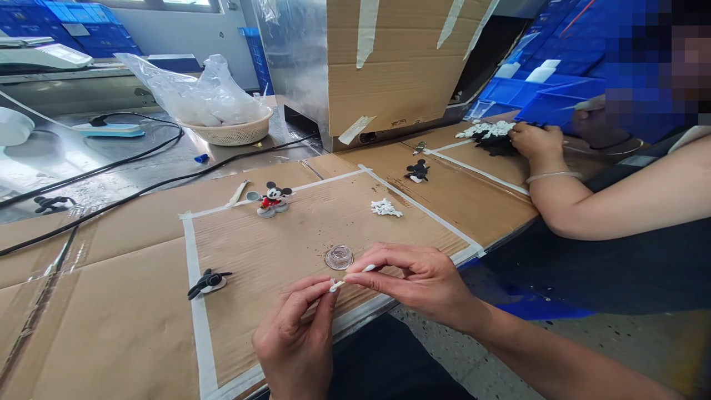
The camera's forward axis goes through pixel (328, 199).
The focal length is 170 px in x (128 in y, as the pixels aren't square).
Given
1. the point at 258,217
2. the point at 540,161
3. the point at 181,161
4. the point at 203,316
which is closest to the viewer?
the point at 203,316

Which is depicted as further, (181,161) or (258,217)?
(181,161)

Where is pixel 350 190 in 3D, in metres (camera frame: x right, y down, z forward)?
(0.047, -0.026, 0.365)

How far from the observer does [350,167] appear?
434 mm

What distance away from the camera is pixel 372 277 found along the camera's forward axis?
6.00 inches

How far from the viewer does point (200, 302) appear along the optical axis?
21.5 cm

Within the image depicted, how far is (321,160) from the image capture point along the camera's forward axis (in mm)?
457

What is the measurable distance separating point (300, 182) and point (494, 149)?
1.805 ft

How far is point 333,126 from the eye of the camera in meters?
0.40

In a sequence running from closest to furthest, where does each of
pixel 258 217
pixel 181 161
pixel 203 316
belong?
pixel 203 316 < pixel 258 217 < pixel 181 161

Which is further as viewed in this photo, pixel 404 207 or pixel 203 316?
pixel 404 207

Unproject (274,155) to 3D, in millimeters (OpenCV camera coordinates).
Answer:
(-152, -164, 482)

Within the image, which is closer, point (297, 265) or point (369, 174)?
point (297, 265)

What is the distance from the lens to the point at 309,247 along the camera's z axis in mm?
268

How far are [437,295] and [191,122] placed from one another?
2.085 feet

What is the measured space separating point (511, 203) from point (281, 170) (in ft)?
1.62

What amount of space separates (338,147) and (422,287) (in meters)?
0.45

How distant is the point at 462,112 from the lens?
0.62m

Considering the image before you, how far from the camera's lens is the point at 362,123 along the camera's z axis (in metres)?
0.41

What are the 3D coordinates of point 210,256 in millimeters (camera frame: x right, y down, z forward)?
(-178, 112, 260)

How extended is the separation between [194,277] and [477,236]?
1.441ft

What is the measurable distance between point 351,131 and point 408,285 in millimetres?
412

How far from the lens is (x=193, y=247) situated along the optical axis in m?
0.27
